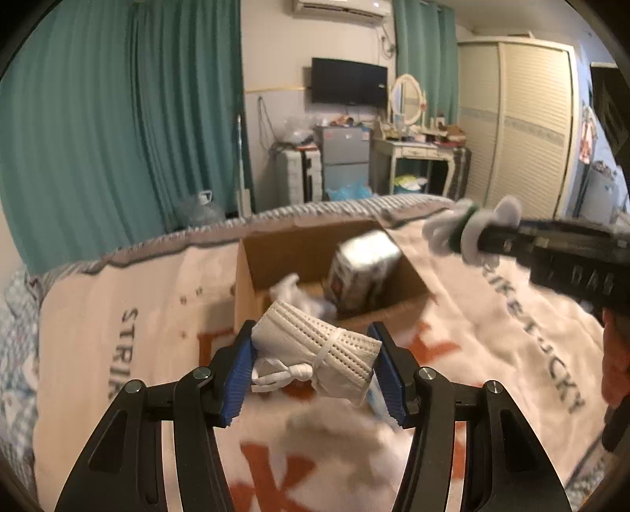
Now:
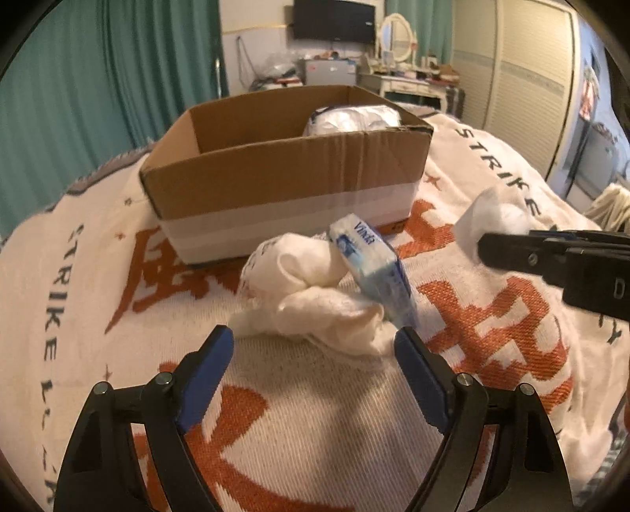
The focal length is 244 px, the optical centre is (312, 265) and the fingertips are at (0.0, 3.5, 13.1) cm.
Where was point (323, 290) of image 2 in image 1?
[354, 411]
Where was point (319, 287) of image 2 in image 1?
[351, 408]
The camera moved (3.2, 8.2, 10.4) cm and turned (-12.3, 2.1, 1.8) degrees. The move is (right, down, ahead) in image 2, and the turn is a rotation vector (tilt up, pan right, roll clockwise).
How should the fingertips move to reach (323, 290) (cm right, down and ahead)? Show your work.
In image 1: (354, 411)
Lens distortion: too large to triangulate
Estimated depth ≈ 11.3 cm
Right of the camera = (x - centre x) · depth / focal length = (323 - 312) · 11.3 / 244 = 0.5 cm
Down from the camera = (y - centre y) · depth / focal length = (290 - 265) · 11.3 / 244 = 1.2 cm
Offset = (right, down, depth) - fingertips = (0.5, 1.2, 11.3) - (0.0, 3.5, 13.1) = (0.5, -2.3, -1.8) cm
Between the fingers? no
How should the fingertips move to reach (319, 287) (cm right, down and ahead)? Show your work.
In image 1: (351, 408)
Lens distortion: too large to triangulate
Estimated depth ≈ 11.6 cm
Right of the camera = (x - centre x) · depth / focal length = (319 - 312) · 11.6 / 244 = 0.3 cm
Down from the camera = (y - centre y) · depth / focal length = (287 - 265) · 11.6 / 244 = 1.0 cm
Offset = (right, down, depth) - fingertips = (0.3, 1.0, 11.6) - (0.0, 3.5, 13.1) = (0.3, -2.5, -1.5) cm
Between the fingers? no
